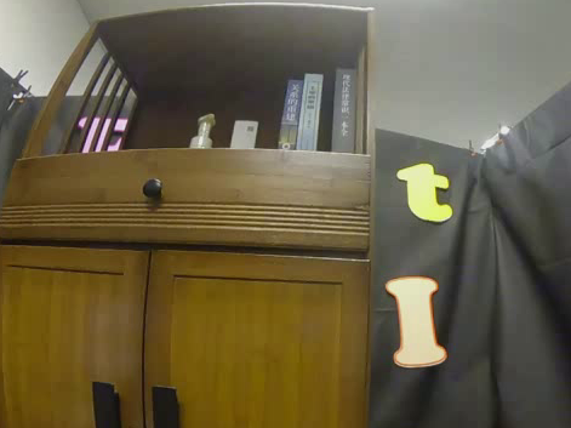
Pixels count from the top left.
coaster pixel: not in the image
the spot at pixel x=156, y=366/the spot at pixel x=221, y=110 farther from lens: the spot at pixel x=221, y=110
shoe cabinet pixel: x=184, y=372
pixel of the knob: x=152, y=189
